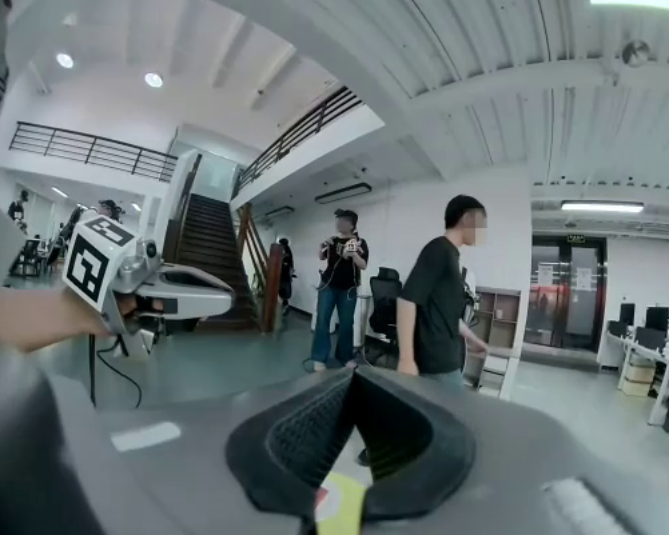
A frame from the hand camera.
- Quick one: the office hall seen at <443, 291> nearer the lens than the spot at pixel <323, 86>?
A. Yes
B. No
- A.
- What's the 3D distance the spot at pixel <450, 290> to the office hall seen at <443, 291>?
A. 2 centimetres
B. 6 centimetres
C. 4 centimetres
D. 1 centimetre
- C.
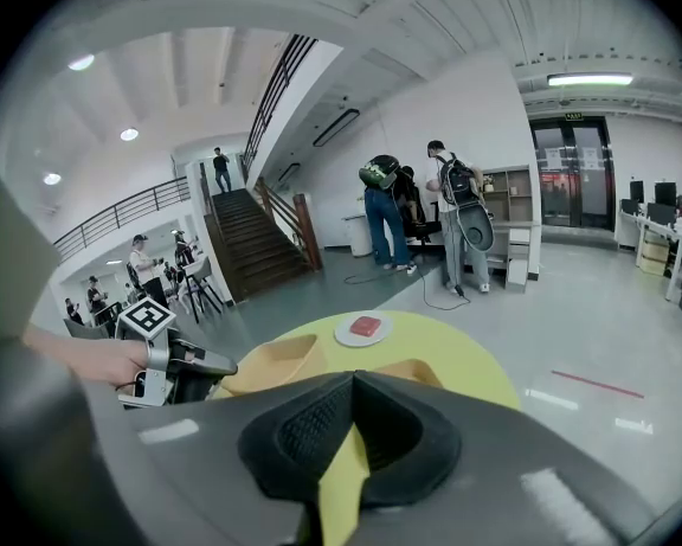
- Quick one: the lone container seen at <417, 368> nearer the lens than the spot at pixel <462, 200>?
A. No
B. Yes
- B.
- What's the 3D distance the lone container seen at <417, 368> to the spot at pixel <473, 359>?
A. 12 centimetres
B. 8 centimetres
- A.
